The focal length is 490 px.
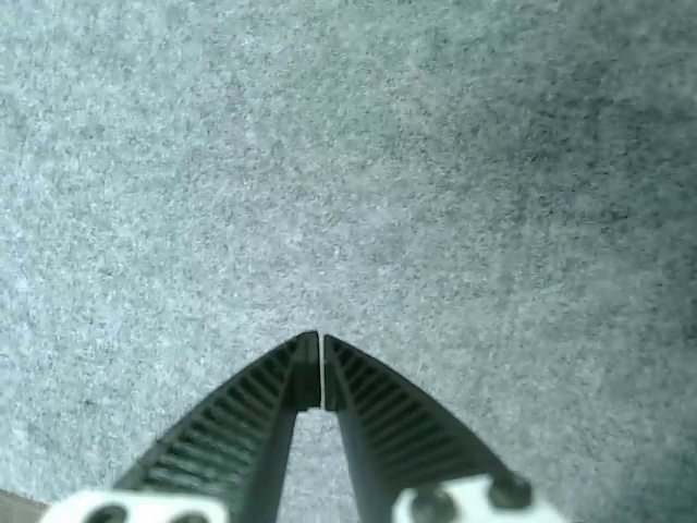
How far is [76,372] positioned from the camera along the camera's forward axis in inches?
11.47

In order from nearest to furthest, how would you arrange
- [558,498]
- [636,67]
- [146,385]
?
[636,67] → [558,498] → [146,385]

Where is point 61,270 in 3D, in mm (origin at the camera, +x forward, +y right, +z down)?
(283, -163, 5)

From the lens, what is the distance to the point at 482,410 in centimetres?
25.1

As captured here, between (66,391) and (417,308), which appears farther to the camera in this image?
(66,391)

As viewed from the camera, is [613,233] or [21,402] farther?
[21,402]

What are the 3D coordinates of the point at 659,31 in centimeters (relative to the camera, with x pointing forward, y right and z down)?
(21.2, 13.5, -10.0)

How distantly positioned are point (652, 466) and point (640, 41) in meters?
0.198

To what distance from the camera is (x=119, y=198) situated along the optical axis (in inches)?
10.65

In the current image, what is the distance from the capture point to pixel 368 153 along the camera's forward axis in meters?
0.242

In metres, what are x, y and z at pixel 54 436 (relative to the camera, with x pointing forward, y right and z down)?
(0.301, -0.178, 0.106)

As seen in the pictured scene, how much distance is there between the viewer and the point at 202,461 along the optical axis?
86mm

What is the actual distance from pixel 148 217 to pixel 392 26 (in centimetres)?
16.0

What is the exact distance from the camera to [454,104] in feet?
0.759

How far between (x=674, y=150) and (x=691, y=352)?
9.3cm

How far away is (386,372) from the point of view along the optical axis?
4.52 inches

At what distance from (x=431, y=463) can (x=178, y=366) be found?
0.738 feet

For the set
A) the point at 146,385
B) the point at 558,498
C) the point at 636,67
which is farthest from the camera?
the point at 146,385

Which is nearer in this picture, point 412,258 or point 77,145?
point 412,258

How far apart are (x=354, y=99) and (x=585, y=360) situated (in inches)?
6.62

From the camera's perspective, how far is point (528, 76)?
0.224m

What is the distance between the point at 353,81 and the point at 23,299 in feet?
0.749

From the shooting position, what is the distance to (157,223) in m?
0.269
